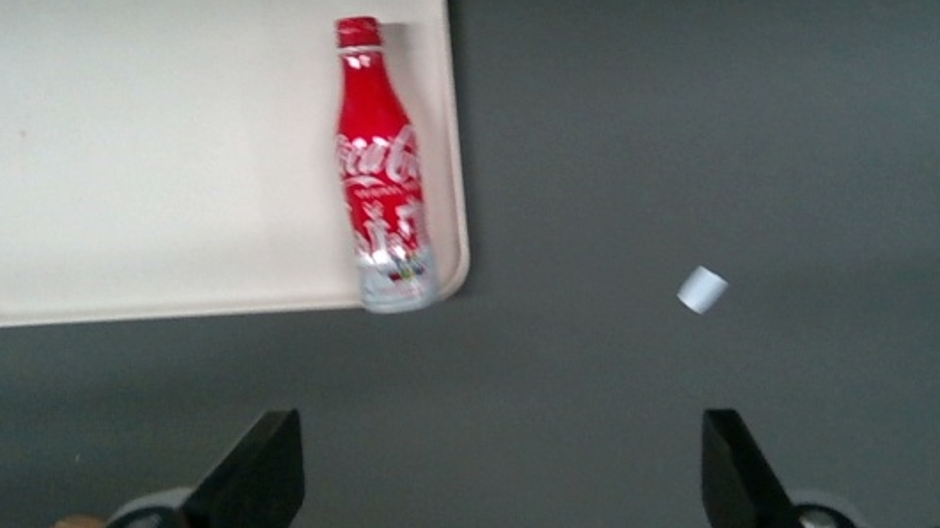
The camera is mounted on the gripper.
remaining gripper advance to the tray near (142, 117) ... 32.4 centimeters
side shift to align with the bottle near (383, 170) ... 8.9 centimeters to the left
the tray near (142, 117) alignment move from the gripper's centerline ... 26.6 centimeters to the left / 6.1 centimeters up
the bottle near (383, 170) vert. offset from the gripper's centerline, wrist cam ... 2.9 centimeters up
tool tip to the bottle near (383, 170) along axis ... 28.2 centimeters
